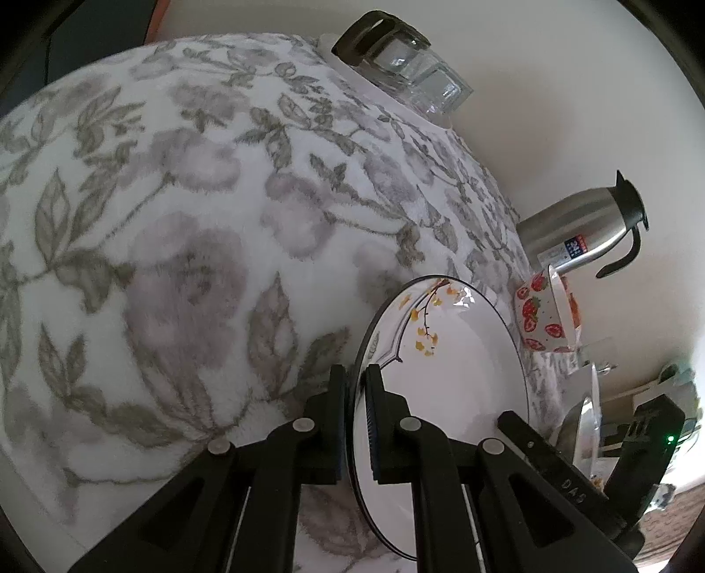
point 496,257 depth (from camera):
30.5 cm
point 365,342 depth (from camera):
12.4 cm
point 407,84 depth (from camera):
29.5 cm
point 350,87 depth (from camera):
26.1 cm
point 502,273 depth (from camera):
29.9 cm
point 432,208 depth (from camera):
24.5 cm
